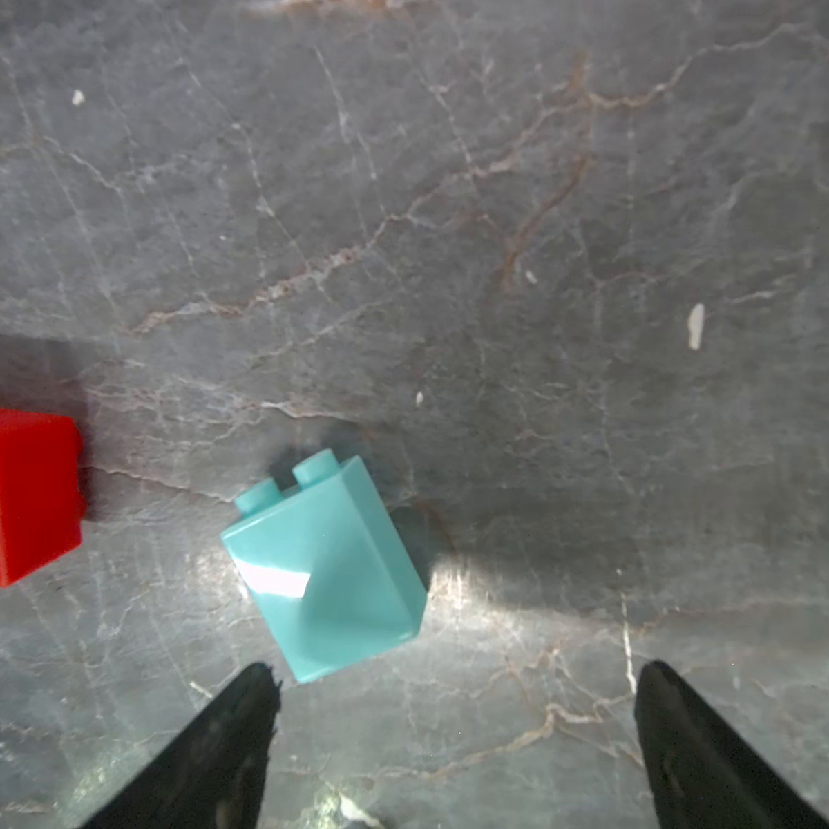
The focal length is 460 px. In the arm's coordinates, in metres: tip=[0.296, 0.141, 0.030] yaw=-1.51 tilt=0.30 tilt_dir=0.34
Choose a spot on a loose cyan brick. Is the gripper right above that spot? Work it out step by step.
Loose cyan brick: pixel (325, 567)
Where the gripper would land: (469, 611)
Gap right in the image ≈ -0.031 m
Gap up in the image ≈ 0.018 m
Image right, in the arm's axes = (cos(yaw), sin(yaw)) = (cos(-1.51), sin(-1.51)) = (0.061, -0.998)
Image up, in the arm's axes = (-sin(yaw), cos(yaw)) = (0.998, 0.061)
Move = gap right × image right + gap up × image up = -0.031 × (0.061, -0.998) + 0.018 × (0.998, 0.061) = (0.016, 0.032) m
Goal = tip + move = (0.296, 0.141) + (0.016, 0.032) = (0.312, 0.173) m
Length of the move = √(0.016² + 0.032²) = 0.036 m
Lined up (within 0.02 m)? 0.036 ≥ 0.02, so no
